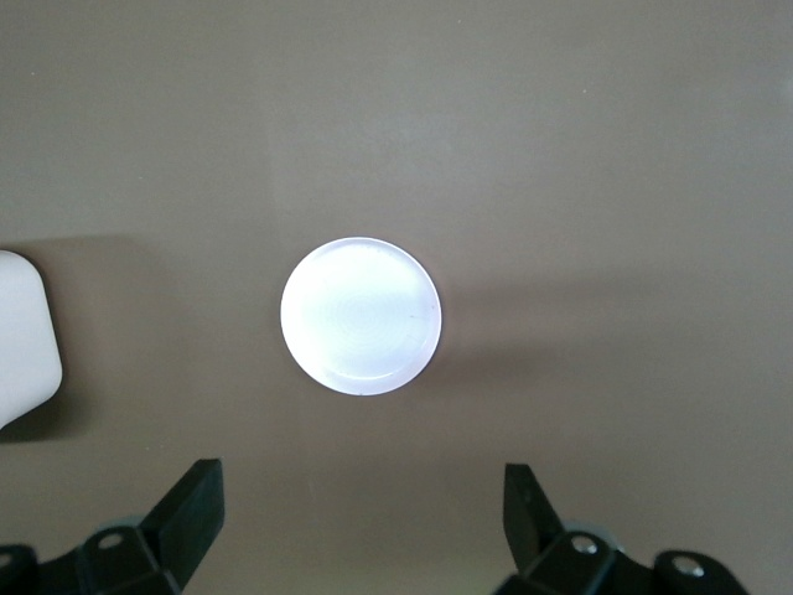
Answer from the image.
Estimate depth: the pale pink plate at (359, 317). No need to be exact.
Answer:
Its depth is about 22 inches.
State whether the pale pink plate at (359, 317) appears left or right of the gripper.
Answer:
Left, that's it.
